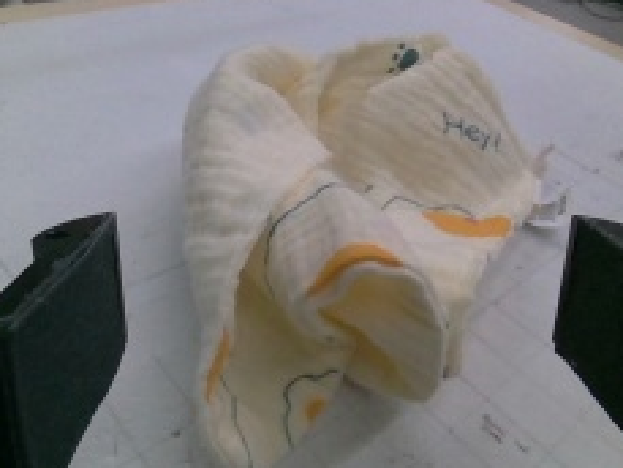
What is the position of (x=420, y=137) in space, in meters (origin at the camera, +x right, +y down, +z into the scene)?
(0.044, -0.040, 0.245)

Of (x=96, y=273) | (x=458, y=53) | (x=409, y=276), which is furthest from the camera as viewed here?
(x=458, y=53)

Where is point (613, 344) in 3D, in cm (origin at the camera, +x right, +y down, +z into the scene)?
(4.4, 1.6, 8.8)

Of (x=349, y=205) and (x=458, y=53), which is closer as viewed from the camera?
(x=349, y=205)

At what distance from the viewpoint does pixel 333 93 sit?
0.247m

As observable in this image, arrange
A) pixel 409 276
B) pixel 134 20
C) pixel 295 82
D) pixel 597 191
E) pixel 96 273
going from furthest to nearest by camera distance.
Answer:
pixel 134 20
pixel 597 191
pixel 295 82
pixel 409 276
pixel 96 273

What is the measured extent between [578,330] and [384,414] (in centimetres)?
9.8

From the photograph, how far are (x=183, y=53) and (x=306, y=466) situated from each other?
10.57 inches

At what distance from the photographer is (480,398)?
19.6 centimetres

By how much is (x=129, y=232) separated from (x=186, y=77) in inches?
5.41

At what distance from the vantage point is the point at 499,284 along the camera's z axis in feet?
0.794

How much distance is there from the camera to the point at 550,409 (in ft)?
0.650

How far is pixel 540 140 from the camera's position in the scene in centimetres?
34.8

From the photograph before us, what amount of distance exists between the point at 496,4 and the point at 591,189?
31.6 centimetres

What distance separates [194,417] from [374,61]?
16.4 centimetres

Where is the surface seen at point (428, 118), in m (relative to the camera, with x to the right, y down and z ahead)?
(0.048, -0.048, 0.247)

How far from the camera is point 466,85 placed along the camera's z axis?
0.257 meters

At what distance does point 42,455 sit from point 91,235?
0.033m

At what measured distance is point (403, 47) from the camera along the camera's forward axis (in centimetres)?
25.8

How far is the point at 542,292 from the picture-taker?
0.243 metres

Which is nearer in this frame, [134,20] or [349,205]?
[349,205]

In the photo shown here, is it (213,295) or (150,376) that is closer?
(213,295)

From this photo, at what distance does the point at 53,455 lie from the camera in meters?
0.075
